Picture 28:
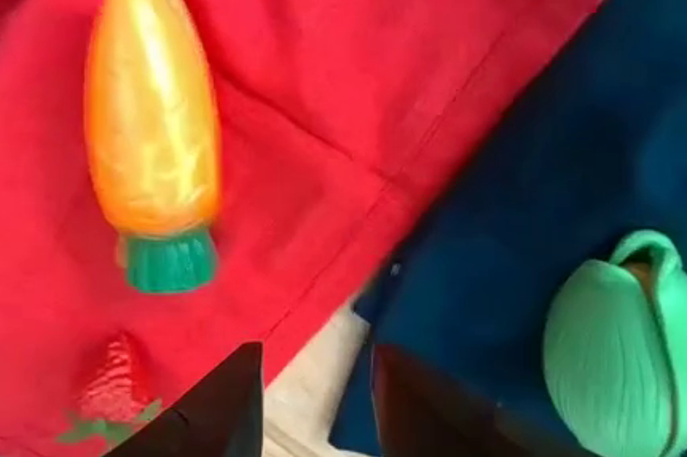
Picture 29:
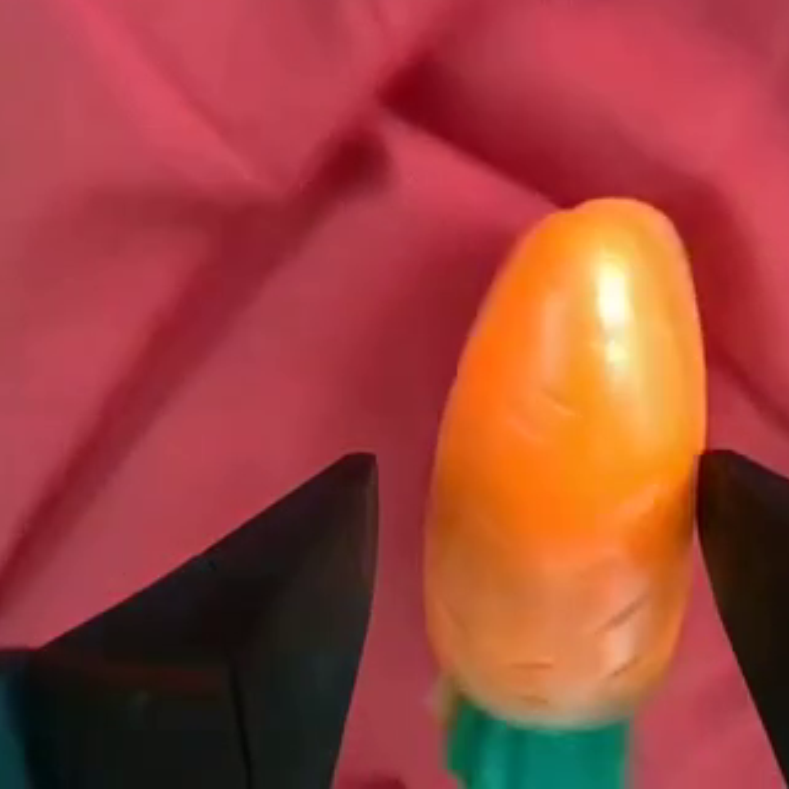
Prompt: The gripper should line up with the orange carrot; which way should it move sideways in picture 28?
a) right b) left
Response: b

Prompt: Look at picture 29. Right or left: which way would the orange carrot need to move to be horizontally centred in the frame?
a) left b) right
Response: a

